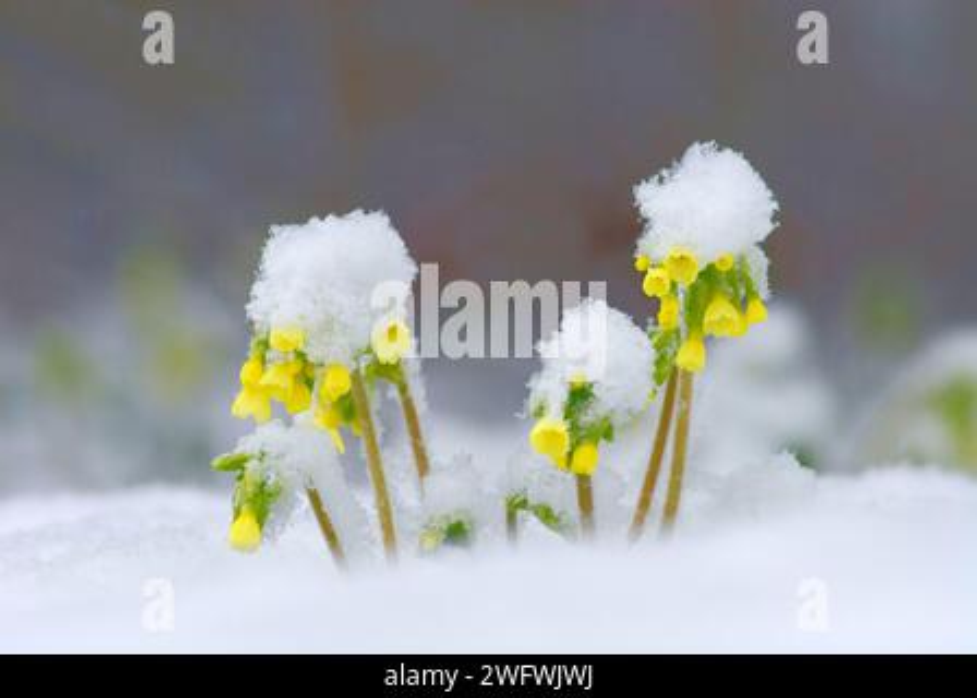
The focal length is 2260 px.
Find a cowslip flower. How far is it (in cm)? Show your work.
Pixel: (703, 280)
Edge pixels: (637, 533), (720, 149)
Span in the image = sqrt((720 - 637)^2 + (533 - 149)^2) = 393 px
True span ≈ 10.6 cm
Depth = focal length * true span / span in the image = 2260 * 10.6 / 393 = 61.0 cm
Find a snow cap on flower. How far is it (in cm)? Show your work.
Pixel: (332, 282)
Edge pixels: (251, 321), (404, 245)
Span in the image = sqrt((404 - 251)^2 + (321 - 245)^2) = 171 px
True span ≈ 4.6 cm
Depth = focal length * true span / span in the image = 2260 * 4.6 / 171 = 60.8 cm
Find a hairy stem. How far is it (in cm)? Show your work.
Pixel: (376, 465)
Edge pixels: (356, 369), (393, 559)
Span in the image = sqrt((393 - 356)^2 + (559 - 369)^2) = 194 px
True span ≈ 5.3 cm
Depth = focal length * true span / span in the image = 2260 * 5.3 / 194 = 61.7 cm
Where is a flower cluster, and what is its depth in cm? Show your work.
Pixel: (319, 347)
Edge pixels: (249, 548), (363, 212)
Span in the image = sqrt((363 - 249)^2 + (548 - 212)^2) = 355 px
True span ≈ 9.6 cm
Depth = focal length * true span / span in the image = 2260 * 9.6 / 355 = 61.1 cm
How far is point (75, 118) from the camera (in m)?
0.793
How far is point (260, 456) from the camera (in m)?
0.618
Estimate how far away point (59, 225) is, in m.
0.794
